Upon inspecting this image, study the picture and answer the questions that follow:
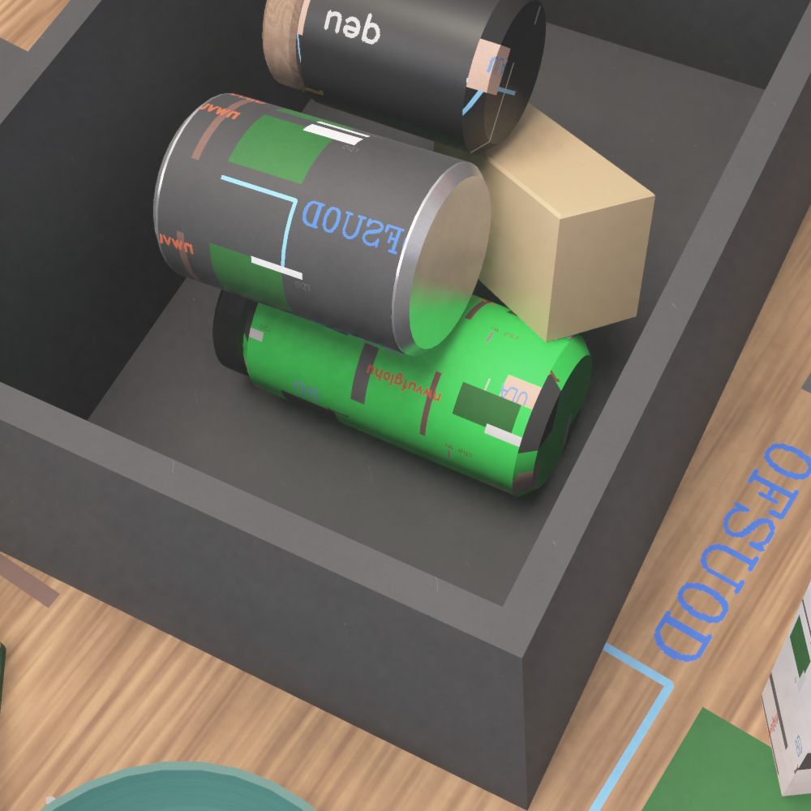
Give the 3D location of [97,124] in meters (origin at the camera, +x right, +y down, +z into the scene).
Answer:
(-0.121, -0.110, 0.547)

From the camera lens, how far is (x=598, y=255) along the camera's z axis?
1.742ft

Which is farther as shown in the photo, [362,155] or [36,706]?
[36,706]

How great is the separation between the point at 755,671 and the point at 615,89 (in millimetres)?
303

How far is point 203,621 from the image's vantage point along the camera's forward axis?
0.53 meters

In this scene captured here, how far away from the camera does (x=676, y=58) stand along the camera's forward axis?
0.70 meters

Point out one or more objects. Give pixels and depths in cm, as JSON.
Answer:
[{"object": "jar", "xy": [430, 400], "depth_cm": 54.7}]

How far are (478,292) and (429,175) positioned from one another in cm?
15.7

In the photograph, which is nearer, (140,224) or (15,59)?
(140,224)

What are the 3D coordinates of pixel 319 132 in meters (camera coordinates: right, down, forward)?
(-0.031, -0.100, 0.511)

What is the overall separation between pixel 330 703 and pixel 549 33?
0.37m

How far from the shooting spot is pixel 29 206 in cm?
52.7

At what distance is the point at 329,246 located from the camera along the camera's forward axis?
0.49 m

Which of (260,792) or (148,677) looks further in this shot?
(148,677)

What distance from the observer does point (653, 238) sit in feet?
2.13

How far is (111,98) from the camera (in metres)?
0.55

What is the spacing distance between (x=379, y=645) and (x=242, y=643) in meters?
0.10

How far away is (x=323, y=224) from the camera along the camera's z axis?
0.49 meters
